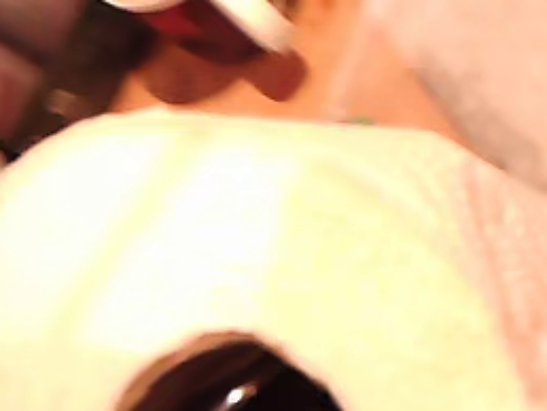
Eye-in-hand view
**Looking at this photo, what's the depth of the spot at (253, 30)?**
Around 437 mm.

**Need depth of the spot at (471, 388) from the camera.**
Around 100 mm.

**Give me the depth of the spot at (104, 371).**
Around 110 mm.

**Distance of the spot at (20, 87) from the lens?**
Around 494 mm.

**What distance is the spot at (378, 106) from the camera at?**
Around 459 mm.

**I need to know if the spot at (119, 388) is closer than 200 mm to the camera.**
Yes.

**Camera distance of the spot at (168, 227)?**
Around 114 mm.

